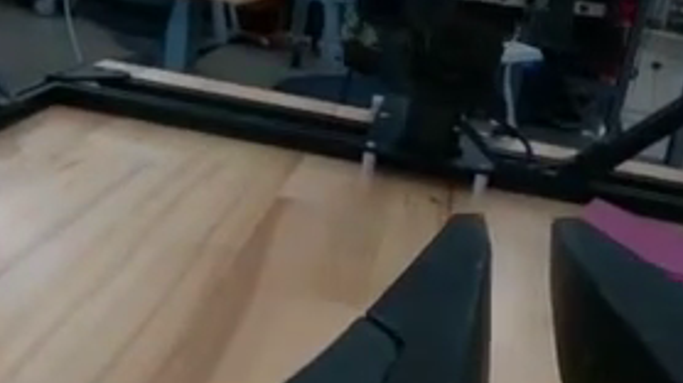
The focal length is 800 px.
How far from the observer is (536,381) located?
46.1cm

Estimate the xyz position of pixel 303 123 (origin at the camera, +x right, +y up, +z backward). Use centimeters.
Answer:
(-3.6, 6.9, -81.4)

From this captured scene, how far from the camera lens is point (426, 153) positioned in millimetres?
756

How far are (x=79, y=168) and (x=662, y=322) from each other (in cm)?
63.8

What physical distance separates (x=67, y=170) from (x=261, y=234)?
17.4cm

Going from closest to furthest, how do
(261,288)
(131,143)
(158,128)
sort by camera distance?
(261,288)
(131,143)
(158,128)

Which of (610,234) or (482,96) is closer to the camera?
(610,234)

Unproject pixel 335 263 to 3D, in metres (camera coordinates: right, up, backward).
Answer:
(-0.002, -0.049, -0.565)

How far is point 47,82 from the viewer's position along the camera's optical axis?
80.6cm

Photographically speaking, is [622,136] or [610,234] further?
[622,136]

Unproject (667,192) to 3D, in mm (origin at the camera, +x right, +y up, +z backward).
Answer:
(330, -2, -775)

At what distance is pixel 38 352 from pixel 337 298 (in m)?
0.17

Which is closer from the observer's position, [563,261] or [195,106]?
[563,261]

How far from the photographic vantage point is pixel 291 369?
445 mm

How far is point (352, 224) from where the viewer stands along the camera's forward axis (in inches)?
24.83

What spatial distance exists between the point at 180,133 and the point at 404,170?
0.21 metres

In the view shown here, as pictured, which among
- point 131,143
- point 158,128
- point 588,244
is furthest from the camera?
point 158,128

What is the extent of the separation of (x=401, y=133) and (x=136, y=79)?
0.30 meters

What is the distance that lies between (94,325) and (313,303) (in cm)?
12.8

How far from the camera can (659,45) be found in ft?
10.84

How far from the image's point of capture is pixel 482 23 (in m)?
0.59

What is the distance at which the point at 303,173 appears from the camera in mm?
720

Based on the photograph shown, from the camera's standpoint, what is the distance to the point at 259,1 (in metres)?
2.20
